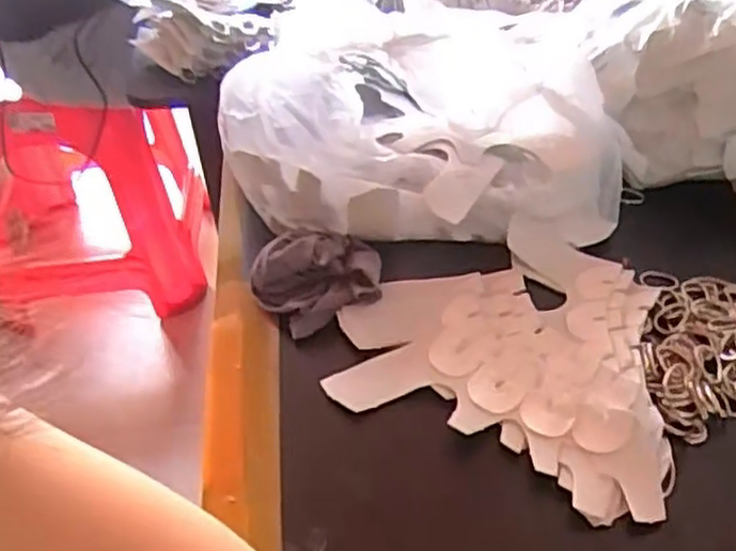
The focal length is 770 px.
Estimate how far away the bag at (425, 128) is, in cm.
64.2
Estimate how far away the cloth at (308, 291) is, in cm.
56.6
